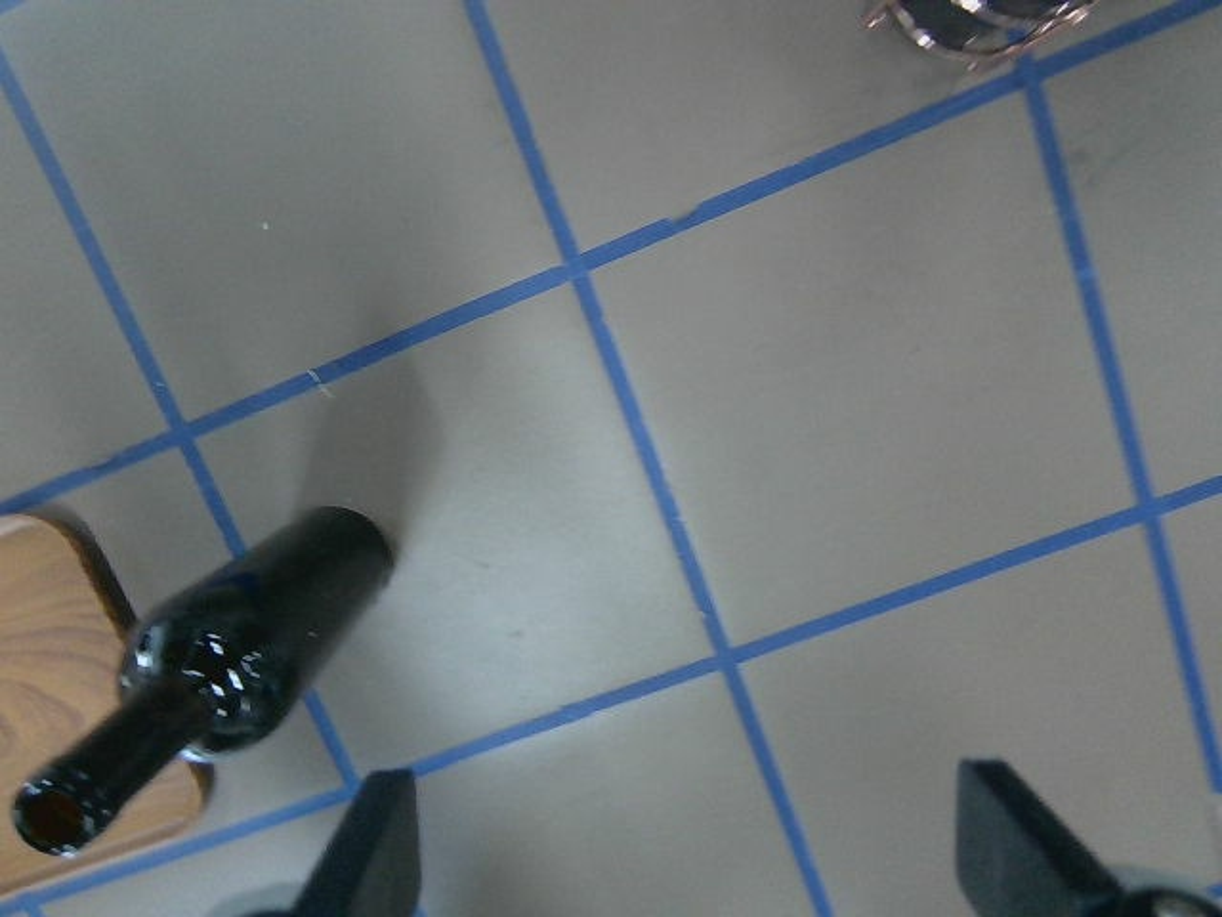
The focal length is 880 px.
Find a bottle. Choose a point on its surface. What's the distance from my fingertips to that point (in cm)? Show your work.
Where the fingertips would meet: pixel (682, 784), depth ≈ 16.0 cm
Bottle: pixel (226, 654), depth ≈ 34.2 cm
Forward = object depth − fingertip depth = 34.2 − 16.0 = 18.2 cm
Right of the fingertips ≈ -16.5 cm
Down from the fingertips ≈ 1.8 cm
Straight-line distance = √(forward² + right² + down²) = √(18.2² + (-16.5)² + 1.8²) = 24.6 cm
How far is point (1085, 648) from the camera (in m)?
0.50
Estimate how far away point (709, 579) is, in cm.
50.1
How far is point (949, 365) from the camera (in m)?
0.47
